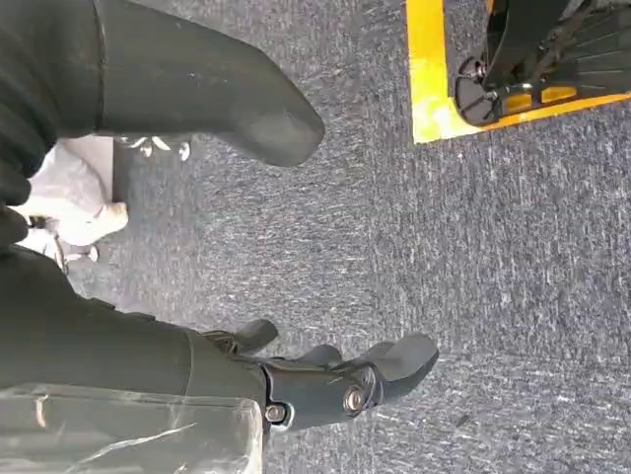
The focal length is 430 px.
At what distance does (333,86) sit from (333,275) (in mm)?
297

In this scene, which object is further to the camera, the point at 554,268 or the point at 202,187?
the point at 202,187

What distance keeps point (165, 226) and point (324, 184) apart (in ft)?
1.575

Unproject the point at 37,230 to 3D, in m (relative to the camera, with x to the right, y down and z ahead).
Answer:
(-0.879, -0.020, 1.355)

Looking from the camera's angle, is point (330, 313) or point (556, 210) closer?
point (556, 210)

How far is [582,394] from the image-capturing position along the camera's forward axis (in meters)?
0.448

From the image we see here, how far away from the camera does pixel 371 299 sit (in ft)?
2.050

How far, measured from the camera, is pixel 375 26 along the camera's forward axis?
62.2cm

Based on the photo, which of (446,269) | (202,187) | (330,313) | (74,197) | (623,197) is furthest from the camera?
(74,197)

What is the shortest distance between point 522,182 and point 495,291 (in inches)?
5.22

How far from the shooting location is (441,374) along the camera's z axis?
55.2 centimetres

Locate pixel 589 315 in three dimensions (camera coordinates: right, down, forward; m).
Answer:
(0.291, 0.083, 0.444)

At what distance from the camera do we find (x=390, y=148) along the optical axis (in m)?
0.604

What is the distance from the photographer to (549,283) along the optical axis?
470mm

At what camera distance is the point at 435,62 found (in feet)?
1.842

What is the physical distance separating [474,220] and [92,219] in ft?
3.352

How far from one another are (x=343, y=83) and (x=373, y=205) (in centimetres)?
19.9

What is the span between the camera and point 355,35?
2.116ft

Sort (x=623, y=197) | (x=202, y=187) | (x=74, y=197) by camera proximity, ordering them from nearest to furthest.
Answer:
1. (x=623, y=197)
2. (x=202, y=187)
3. (x=74, y=197)

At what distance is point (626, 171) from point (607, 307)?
0.141 m

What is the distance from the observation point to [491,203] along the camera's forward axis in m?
0.511

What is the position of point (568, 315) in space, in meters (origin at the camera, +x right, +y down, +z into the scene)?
(0.276, 0.086, 0.457)

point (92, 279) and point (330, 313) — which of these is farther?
point (92, 279)
